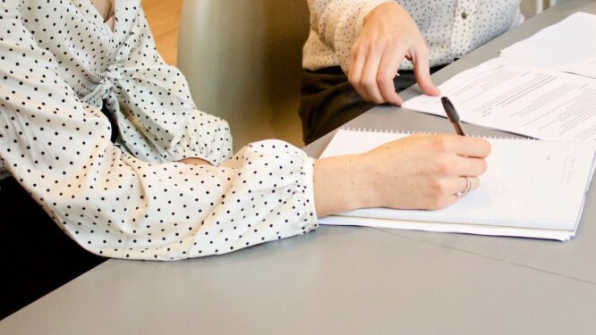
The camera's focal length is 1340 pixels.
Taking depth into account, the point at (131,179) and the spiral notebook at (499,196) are 36 cm apart.
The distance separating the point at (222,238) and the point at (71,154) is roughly 17 cm.
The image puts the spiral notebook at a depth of 134 cm.
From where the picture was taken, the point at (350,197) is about 132 cm away.
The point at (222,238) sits 129 cm from the camera.
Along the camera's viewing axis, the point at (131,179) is 130 cm out.
